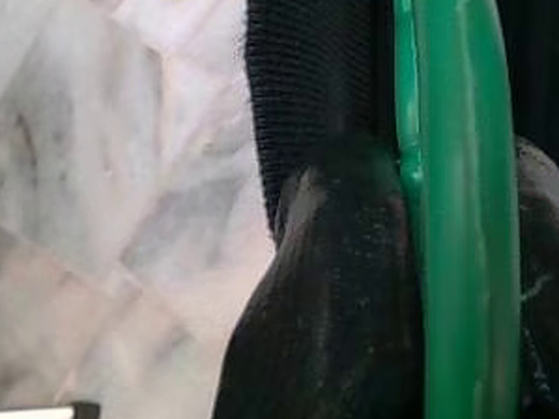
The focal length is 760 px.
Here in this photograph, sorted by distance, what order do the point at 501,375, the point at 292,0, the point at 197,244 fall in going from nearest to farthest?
1. the point at 501,375
2. the point at 292,0
3. the point at 197,244

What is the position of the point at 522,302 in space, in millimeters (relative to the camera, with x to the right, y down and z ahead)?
(20, 8, 61)

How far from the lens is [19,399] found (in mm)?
1060

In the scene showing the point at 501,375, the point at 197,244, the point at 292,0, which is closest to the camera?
the point at 501,375

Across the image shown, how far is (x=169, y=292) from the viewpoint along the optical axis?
96.1 cm

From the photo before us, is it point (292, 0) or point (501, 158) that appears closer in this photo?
point (501, 158)

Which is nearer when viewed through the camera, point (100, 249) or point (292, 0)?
point (292, 0)

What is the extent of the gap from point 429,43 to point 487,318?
0.89 inches

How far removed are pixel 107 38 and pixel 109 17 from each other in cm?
2.9

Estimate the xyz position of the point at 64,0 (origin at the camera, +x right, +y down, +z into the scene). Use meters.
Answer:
(-0.303, -0.296, 1.076)

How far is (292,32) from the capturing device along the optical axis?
108 millimetres

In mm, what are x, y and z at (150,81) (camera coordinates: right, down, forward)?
(-167, -169, 996)

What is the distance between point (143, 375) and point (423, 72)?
0.950 m

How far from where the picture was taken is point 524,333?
0.197 ft

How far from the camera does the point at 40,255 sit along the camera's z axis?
1.064 m

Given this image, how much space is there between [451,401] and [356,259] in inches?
0.56

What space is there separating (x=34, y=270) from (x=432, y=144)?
1064 mm

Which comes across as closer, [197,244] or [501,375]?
[501,375]

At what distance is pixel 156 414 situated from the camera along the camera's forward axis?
3.146 feet

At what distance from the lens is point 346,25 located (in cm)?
10.4

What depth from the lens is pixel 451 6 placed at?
0.061 metres

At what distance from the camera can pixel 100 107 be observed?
1032 mm
